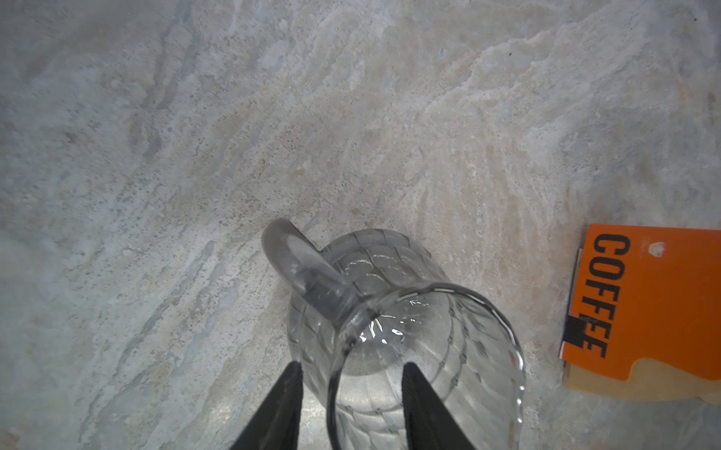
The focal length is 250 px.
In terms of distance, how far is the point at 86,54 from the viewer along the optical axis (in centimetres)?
14.9

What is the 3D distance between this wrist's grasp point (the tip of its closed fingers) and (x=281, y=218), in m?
0.108

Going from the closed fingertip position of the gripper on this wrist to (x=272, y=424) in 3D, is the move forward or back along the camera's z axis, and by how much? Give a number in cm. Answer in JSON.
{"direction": "back", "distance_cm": 3.0}

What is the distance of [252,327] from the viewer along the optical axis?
16.9 centimetres

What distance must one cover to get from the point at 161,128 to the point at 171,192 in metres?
0.038

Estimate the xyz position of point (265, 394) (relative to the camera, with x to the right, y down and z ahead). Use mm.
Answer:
(-60, 104, 172)

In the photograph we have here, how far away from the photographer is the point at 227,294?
16.6 cm

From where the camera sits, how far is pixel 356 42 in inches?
7.07

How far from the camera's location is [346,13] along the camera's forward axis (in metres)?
0.178

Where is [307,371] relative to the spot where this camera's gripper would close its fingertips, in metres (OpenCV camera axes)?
(-0.031, 0.040, 0.079)

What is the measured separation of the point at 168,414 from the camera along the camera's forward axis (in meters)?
0.160

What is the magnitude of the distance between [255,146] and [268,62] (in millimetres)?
53

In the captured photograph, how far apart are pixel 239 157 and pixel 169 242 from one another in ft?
0.216

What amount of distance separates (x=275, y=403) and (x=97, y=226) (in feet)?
0.528

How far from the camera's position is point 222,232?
0.165m

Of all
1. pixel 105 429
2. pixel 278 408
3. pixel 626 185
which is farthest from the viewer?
pixel 626 185

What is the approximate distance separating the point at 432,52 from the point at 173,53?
0.578 feet

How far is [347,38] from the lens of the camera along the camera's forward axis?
17.8 cm

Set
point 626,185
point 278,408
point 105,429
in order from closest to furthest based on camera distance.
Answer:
point 278,408, point 105,429, point 626,185

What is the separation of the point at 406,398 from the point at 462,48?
0.225m

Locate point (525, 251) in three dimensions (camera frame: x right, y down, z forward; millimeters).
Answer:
(143, 17, 211)

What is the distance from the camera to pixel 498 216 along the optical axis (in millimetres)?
205

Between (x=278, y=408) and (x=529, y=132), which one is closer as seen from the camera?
(x=278, y=408)

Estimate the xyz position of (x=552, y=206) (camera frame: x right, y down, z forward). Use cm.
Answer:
(16.9, -1.9, 21.5)

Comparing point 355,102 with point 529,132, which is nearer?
point 355,102

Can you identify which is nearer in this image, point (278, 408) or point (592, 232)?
point (278, 408)

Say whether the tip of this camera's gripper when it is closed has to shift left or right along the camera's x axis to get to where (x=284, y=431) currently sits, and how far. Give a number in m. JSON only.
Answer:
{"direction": "left", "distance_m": 0.019}
